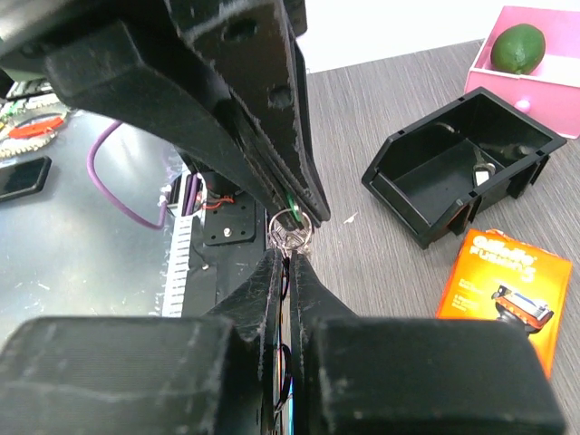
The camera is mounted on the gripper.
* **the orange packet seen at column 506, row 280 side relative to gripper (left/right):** right
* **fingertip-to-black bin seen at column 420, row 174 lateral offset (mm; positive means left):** -171
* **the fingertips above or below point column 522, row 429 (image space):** above
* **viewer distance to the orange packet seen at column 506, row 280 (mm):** 354
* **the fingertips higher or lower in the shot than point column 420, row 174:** lower
